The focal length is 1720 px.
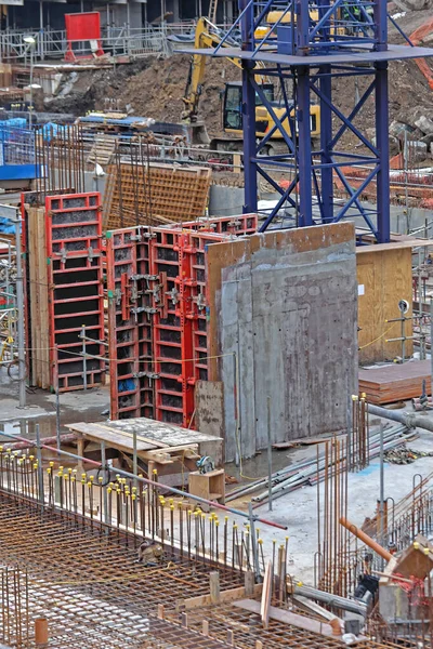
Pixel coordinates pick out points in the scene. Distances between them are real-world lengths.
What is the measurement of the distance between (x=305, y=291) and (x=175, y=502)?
474 centimetres

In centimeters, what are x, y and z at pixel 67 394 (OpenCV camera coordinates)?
(-260, 122, 2997)

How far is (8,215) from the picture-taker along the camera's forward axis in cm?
3075

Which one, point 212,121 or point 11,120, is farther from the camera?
point 212,121

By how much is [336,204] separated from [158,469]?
1432 cm

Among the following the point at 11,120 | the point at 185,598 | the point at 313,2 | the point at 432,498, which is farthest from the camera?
the point at 11,120

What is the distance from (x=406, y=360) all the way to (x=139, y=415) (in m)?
5.63

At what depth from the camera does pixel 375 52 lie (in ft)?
106

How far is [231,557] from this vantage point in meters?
21.3

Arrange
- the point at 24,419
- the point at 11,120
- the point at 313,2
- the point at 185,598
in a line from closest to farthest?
the point at 185,598 < the point at 24,419 < the point at 313,2 < the point at 11,120

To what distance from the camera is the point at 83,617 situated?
742 inches

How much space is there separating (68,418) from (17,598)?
9.06m

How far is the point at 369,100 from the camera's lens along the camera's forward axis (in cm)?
6812

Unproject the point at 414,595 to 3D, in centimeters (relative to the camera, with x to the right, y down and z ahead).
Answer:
(208, 285, 1805)

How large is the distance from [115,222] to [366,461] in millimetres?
15612

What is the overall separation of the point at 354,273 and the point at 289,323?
1.56 meters

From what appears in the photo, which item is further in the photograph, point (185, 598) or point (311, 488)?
point (311, 488)

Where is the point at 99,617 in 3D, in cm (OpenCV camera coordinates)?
(-129, 323, 1891)

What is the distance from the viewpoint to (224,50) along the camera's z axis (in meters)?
33.3

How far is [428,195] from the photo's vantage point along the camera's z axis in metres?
43.6

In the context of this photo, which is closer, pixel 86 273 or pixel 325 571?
pixel 325 571

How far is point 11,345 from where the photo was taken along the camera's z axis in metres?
29.9

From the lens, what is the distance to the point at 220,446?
2522 cm
